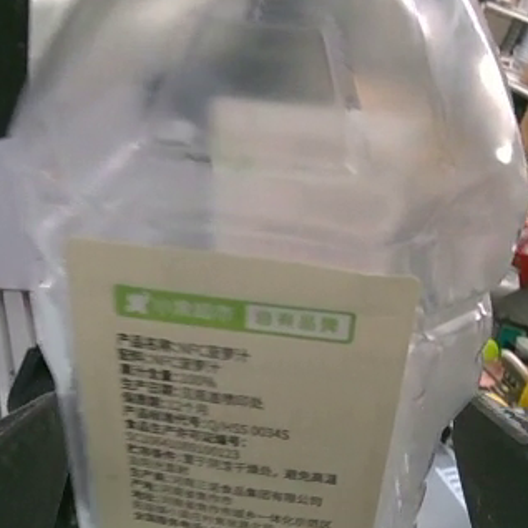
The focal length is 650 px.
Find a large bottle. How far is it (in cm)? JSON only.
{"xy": [271, 153], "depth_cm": 8.6}
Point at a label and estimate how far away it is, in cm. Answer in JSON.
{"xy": [241, 377], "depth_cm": 10.0}
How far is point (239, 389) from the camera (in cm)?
10.1
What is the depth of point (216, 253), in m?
0.090
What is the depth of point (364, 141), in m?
0.085
